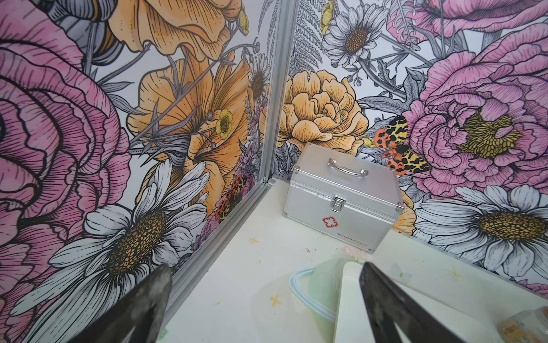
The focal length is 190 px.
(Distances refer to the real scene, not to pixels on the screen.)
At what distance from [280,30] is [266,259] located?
1.737ft

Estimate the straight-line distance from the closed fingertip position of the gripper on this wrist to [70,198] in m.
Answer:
0.25

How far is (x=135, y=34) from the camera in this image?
0.21m

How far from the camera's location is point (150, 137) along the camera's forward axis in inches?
10.67

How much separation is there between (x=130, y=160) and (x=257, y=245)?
1.092 ft

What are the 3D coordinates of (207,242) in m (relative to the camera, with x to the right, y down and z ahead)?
(-0.163, 0.193, 0.518)

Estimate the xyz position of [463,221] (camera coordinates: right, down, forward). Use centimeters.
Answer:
(50.8, 13.6, 50.0)

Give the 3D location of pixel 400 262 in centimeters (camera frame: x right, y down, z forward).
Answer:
(33.7, 22.9, 48.8)

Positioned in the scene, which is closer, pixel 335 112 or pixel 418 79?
pixel 418 79

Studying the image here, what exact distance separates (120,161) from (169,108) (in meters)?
0.09

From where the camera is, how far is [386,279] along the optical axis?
8.0 cm

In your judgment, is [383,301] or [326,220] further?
[326,220]

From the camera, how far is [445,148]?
455 millimetres

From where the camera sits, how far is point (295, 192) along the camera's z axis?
50.3 centimetres

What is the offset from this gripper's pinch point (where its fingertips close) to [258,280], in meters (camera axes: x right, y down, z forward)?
(-0.022, 0.180, 0.319)

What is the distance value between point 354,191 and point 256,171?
1.121ft

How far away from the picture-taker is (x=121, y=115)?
228 millimetres

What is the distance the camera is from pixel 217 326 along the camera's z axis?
1.129ft

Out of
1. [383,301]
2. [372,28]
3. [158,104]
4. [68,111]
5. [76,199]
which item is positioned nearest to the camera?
[383,301]

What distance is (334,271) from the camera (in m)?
0.45

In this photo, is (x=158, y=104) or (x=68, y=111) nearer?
(x=68, y=111)

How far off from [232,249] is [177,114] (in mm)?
315

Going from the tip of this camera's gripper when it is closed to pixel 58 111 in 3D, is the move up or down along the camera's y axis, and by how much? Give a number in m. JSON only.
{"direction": "up", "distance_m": 0.098}

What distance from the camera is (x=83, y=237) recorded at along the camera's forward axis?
23.7 centimetres

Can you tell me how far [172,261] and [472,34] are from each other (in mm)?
733

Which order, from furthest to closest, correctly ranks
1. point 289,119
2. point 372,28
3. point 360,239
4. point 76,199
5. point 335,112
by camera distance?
point 289,119
point 335,112
point 360,239
point 372,28
point 76,199

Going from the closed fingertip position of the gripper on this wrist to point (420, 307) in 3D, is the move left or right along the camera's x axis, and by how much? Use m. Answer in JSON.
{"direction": "right", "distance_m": 0.054}
